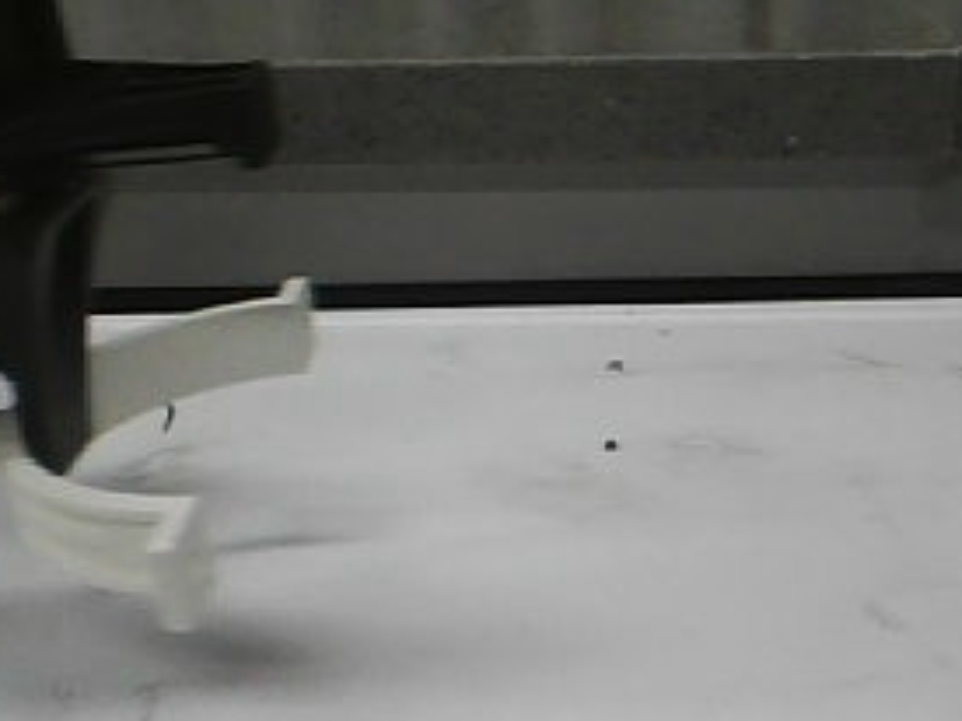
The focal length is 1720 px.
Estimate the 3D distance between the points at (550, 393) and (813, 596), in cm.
15.6
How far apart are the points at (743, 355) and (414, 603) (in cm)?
20.3
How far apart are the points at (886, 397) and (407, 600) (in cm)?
20.2
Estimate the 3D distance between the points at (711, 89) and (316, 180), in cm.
15.1
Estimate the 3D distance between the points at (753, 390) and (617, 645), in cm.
17.1
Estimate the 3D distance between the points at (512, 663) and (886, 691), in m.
0.093
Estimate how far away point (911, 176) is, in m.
0.648
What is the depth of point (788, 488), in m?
0.518
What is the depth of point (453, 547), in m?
0.491
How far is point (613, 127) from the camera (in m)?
0.625
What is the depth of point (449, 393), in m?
0.593
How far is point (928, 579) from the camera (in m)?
0.469
